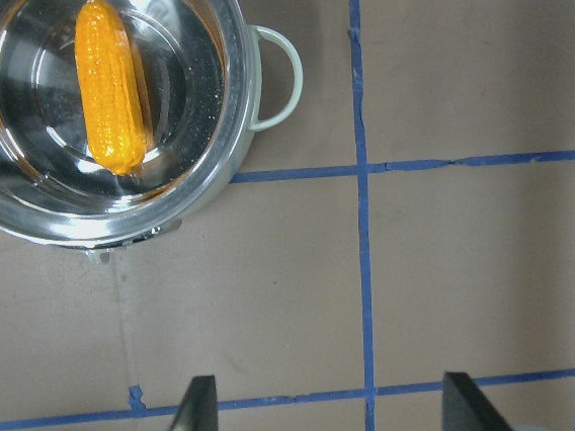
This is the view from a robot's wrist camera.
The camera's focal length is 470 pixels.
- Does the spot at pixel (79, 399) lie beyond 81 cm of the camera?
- no
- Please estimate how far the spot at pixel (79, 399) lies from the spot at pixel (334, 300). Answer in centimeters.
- about 28.0 cm
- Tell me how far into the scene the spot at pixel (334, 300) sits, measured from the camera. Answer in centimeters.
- about 47.8 cm
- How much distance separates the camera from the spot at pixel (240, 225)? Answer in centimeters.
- about 46.4 cm
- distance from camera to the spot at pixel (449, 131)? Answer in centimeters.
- about 46.1 cm
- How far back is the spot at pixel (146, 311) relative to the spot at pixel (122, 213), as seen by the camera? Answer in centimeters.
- about 13.4 cm
